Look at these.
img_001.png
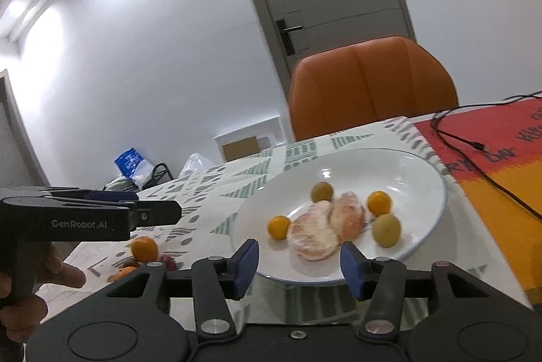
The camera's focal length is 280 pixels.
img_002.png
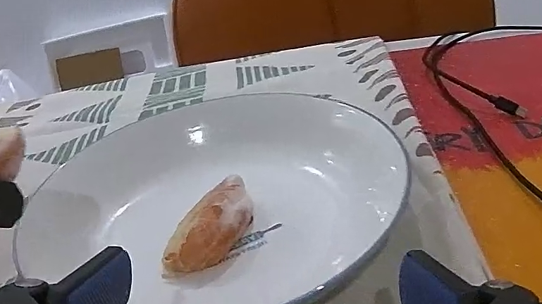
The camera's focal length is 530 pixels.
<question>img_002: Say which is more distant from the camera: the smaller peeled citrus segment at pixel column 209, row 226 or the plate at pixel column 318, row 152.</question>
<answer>the plate</answer>
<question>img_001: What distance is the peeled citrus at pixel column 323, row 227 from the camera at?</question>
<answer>10.0 inches</answer>
